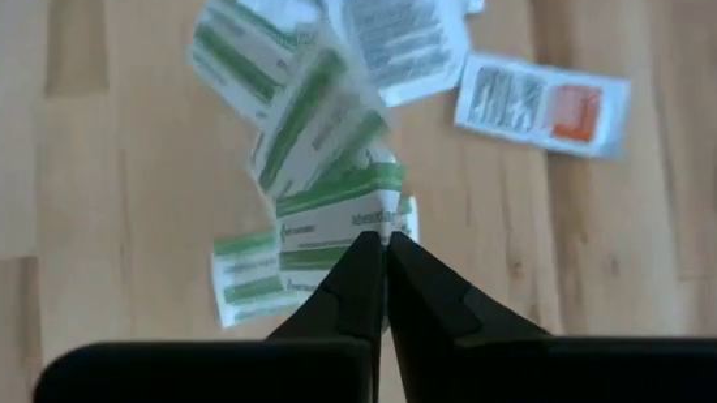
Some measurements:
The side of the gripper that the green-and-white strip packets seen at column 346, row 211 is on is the left.
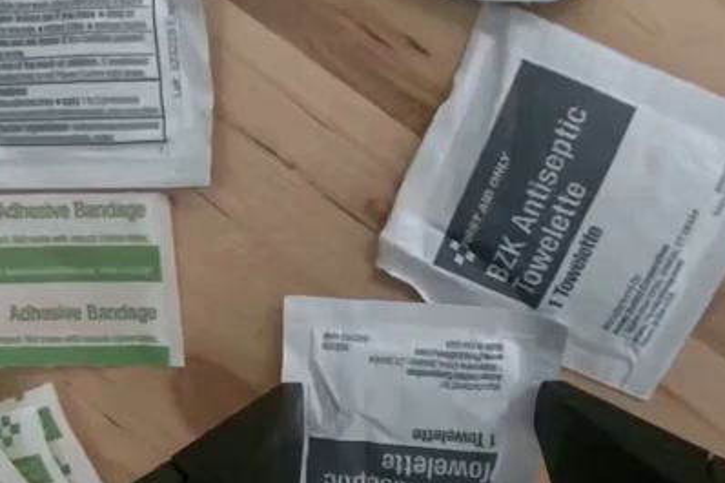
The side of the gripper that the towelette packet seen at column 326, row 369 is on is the left.
